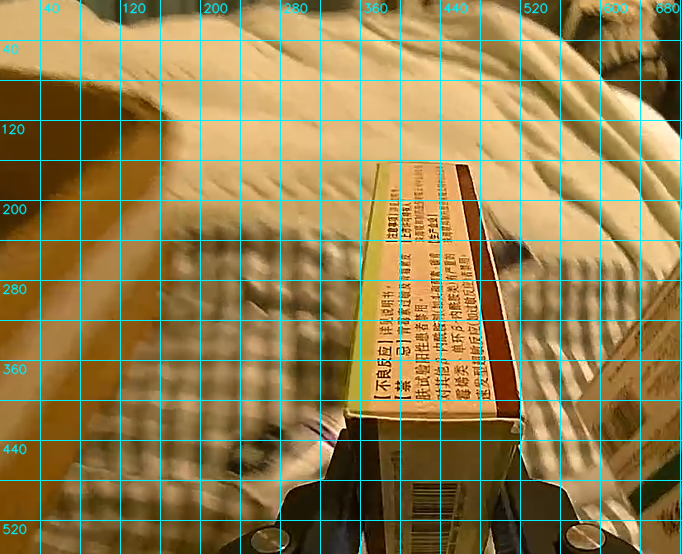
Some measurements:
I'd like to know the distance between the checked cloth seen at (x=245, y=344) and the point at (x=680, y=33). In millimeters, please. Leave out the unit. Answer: 1841
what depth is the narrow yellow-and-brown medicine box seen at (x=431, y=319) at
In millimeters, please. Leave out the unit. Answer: 97
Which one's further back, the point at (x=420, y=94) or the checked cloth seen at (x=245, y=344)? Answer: point at (x=420, y=94)
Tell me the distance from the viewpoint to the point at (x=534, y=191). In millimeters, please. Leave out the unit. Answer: 451
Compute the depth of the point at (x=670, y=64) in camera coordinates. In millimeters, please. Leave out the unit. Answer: 1389
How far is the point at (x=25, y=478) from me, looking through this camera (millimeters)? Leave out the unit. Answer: 167
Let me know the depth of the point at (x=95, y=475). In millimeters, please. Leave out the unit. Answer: 234
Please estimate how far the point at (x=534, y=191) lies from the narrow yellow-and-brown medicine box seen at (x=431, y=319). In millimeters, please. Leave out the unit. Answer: 400
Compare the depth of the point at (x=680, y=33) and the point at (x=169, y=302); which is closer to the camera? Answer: point at (x=169, y=302)
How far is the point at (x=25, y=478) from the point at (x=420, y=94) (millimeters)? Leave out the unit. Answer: 525
